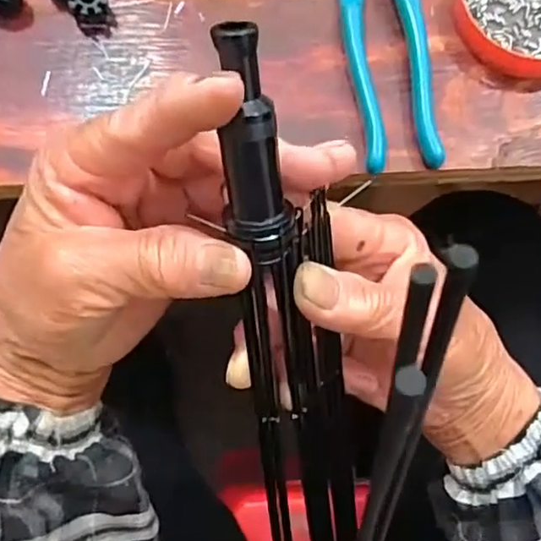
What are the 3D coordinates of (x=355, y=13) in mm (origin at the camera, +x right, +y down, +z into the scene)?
(45, -130, 320)

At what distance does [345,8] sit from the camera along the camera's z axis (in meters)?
0.323

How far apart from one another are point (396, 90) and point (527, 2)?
8.9 cm

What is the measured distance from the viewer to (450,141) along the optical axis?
1.015ft

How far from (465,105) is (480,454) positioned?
6.97 inches

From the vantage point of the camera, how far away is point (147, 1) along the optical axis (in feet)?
1.107

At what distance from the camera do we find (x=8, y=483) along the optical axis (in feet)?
0.768

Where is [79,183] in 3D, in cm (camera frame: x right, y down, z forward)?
(-6.3, -2.8, 21.6)

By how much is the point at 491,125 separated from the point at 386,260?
11.3 centimetres

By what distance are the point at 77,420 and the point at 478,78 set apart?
0.844ft

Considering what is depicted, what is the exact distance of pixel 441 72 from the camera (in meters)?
0.322

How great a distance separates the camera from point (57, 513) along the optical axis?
0.784ft

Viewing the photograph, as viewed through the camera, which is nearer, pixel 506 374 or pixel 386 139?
pixel 506 374

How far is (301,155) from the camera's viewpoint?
0.206 meters

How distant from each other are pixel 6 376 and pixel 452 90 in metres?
0.250

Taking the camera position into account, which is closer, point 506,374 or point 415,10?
point 506,374

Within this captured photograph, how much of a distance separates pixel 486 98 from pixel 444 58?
0.031 m

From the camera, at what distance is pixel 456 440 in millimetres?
267

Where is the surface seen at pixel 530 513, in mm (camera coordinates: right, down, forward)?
(112, 104, 245)

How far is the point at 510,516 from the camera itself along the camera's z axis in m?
0.248
